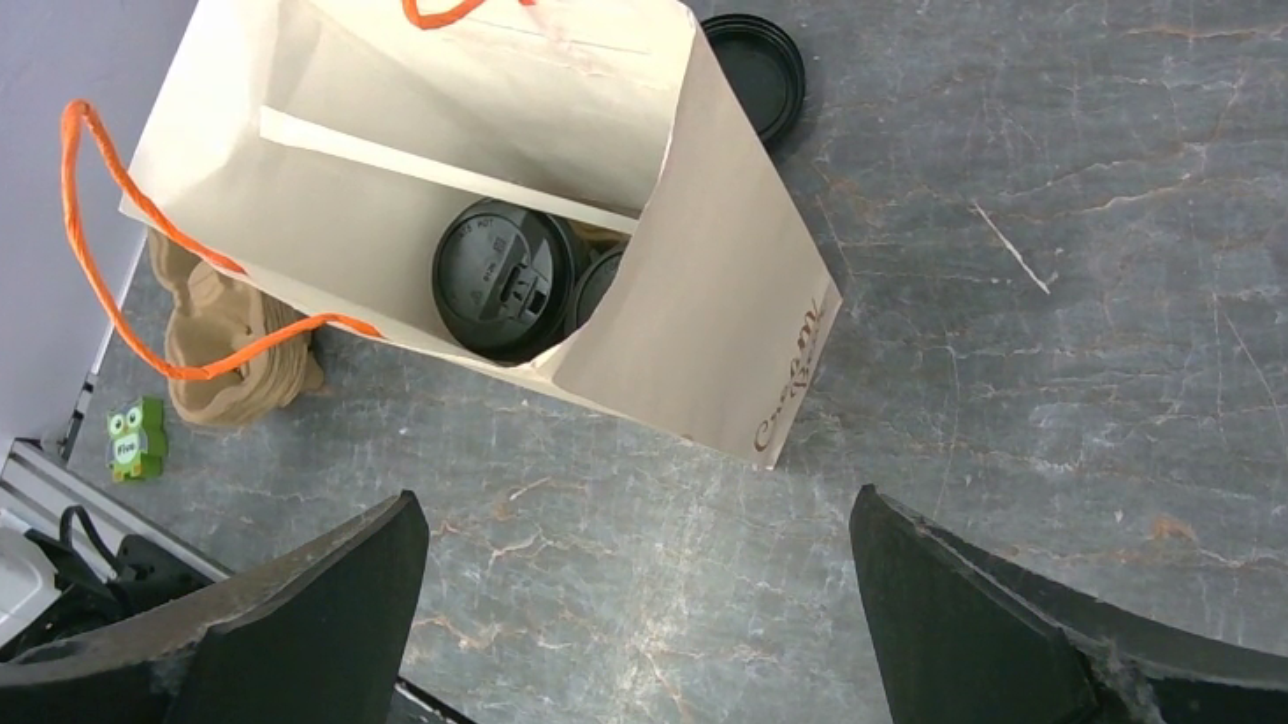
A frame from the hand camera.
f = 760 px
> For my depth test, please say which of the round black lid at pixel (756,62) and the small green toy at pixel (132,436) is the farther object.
the small green toy
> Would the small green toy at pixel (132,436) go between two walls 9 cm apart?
yes
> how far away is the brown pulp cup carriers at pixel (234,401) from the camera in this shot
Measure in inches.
21.3 in
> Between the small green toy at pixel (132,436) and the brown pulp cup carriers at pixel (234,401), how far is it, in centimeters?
19.6 cm
